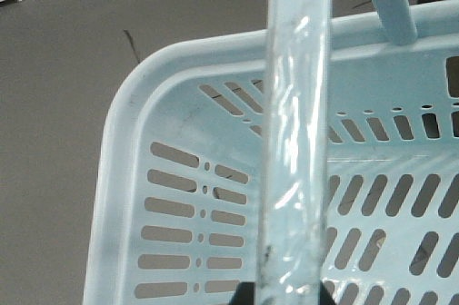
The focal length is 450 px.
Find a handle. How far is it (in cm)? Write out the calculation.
Position in the image: (293, 164)
Edges: (260, 216), (323, 219)
Span in pixels = √((323 − 260)² + (219 − 216)²) = 63 px
Actual span ≈ 1.3 cm
Depth = focal length × actual span / span in pixels = 450 × 1.3 / 63 = 9.3 cm
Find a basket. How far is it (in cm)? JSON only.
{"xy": [172, 228], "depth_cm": 29.6}
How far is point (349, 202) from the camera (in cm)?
35.0
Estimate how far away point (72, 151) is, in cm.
172.9
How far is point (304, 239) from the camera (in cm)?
9.0
